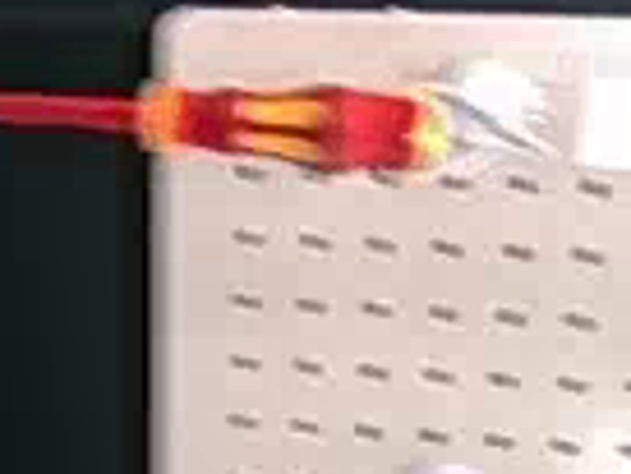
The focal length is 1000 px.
**Find the distance between the spot at 536,200 and the camera. Use cm. Round it. Reply in plain English.**
I'd say 44 centimetres.

**I'd like the distance from the camera to the spot at 591,310. Use cm. Round it. Reply in plain English.**
Somewhere near 44 centimetres.

**Estimate the real-world distance between the spot at 536,200 and the spot at 435,94. Use cm. Round it. Reply in plain English.**
The distance is about 6 centimetres.

**Does the spot at 435,94 fall at a range of less than 100 centimetres from the camera? (Y/N)**
Y

**How far back from the lens is the spot at 513,43 in cm? Round it. Reply in plain English.**
It's 43 centimetres away.

